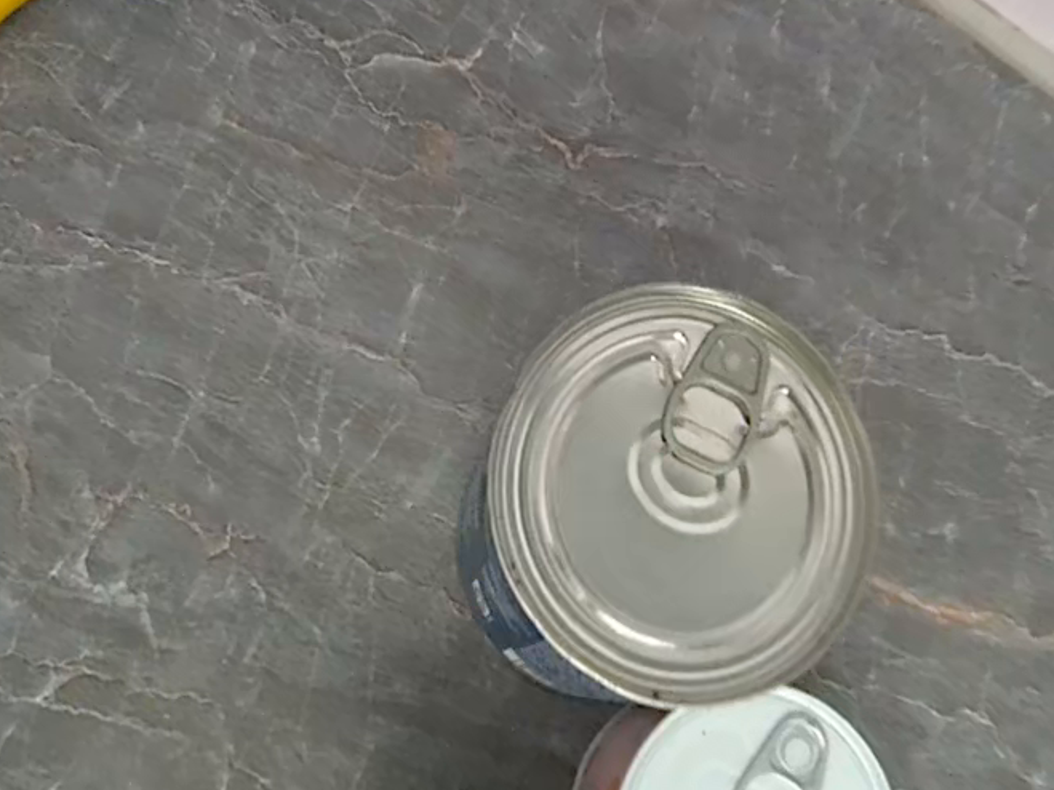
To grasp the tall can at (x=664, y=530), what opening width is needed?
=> Around 8.5 centimeters across.
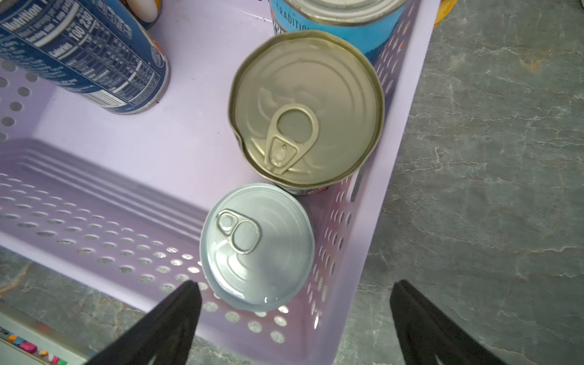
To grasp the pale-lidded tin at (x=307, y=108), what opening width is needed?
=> Around 7.3 centimeters across.
